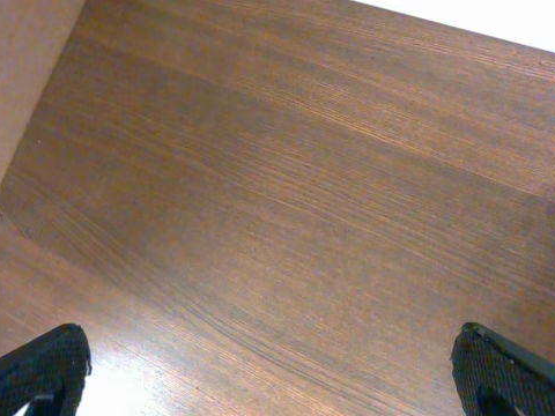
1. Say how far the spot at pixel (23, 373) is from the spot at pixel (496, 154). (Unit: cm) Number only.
42.8
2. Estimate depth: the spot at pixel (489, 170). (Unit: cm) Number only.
38.6
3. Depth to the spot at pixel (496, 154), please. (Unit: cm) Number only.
38.7
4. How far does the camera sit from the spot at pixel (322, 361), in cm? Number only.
39.2
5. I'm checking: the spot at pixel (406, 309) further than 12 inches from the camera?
Yes
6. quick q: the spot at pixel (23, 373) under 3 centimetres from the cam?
No
